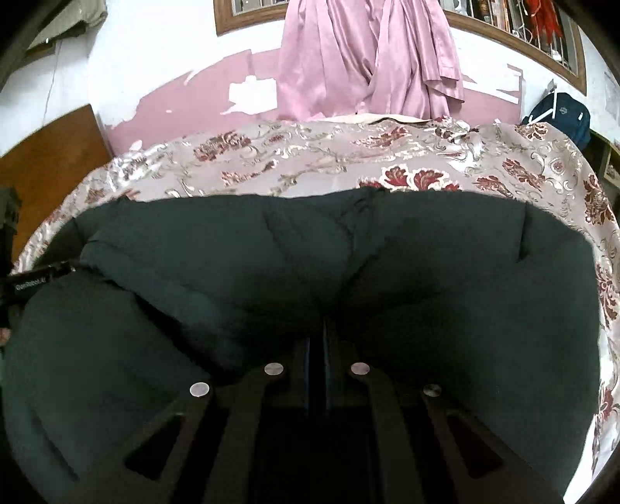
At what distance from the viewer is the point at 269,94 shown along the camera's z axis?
0.750 m

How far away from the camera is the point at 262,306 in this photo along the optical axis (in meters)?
0.118

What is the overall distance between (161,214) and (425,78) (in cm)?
84.2

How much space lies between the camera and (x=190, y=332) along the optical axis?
11.2 centimetres

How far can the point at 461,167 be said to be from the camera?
42.0 cm

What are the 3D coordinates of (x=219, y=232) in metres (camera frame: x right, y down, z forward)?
(-0.056, -0.018, 0.134)

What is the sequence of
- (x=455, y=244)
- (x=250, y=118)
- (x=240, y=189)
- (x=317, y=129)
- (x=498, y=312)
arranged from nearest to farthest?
(x=498, y=312), (x=455, y=244), (x=240, y=189), (x=317, y=129), (x=250, y=118)

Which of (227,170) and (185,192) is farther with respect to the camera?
(227,170)

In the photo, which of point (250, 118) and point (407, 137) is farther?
point (250, 118)

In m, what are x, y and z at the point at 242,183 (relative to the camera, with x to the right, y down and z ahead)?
(-0.093, -0.105, 0.296)

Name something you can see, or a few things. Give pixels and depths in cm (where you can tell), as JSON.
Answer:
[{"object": "brown wooden panel", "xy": [47, 155]}, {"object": "bedspread", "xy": [310, 163], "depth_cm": 29.4}]

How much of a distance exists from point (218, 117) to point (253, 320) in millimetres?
1036

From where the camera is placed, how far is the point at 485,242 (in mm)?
99

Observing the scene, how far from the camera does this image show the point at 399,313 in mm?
105

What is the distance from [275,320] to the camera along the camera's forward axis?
11.5 cm

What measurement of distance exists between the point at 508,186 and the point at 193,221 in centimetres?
58.2

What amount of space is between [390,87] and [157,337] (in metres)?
0.886

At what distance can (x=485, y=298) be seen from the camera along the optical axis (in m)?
0.090
